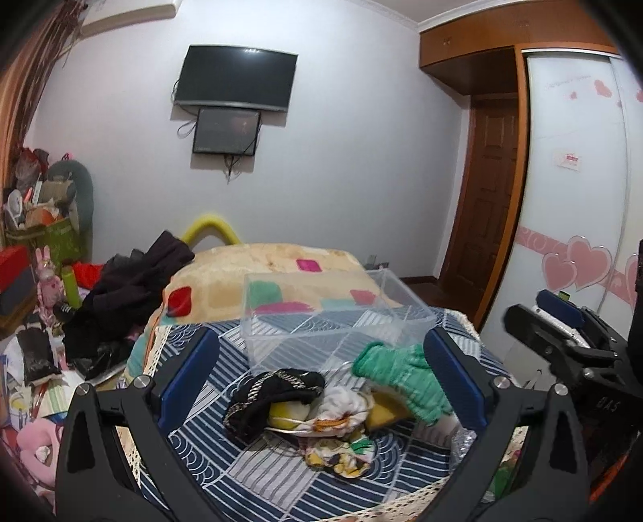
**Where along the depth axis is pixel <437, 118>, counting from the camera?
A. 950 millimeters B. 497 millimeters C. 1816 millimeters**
C.

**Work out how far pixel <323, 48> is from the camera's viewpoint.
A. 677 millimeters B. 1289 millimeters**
B.

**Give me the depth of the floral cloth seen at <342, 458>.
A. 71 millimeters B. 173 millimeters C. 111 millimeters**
B.

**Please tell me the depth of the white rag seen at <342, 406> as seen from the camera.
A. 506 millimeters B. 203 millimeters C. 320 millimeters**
B.

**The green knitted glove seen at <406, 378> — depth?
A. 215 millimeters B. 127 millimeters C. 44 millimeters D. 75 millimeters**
A.

